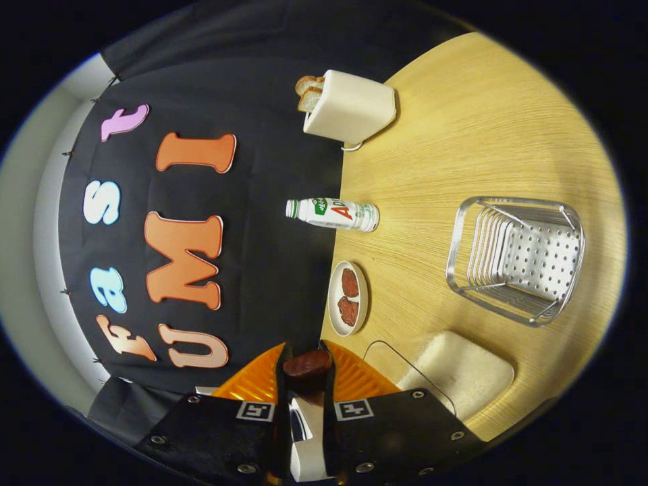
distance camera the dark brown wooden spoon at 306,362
0.102 m
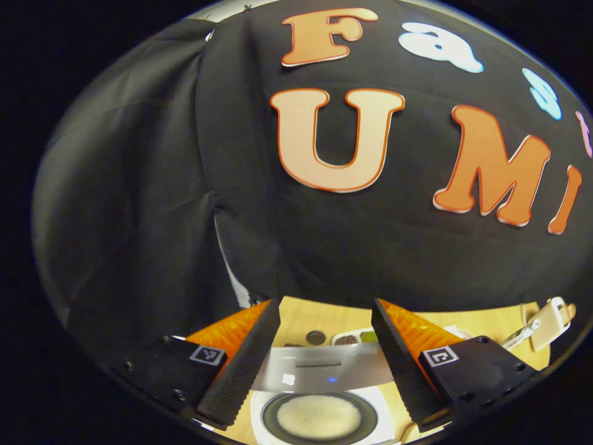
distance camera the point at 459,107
0.228 m
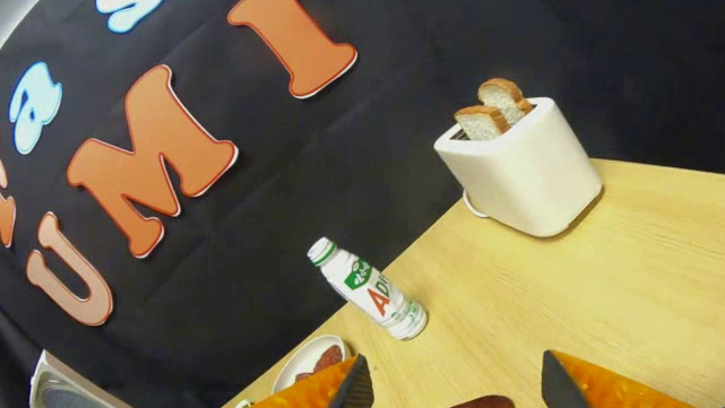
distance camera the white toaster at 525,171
0.337 m
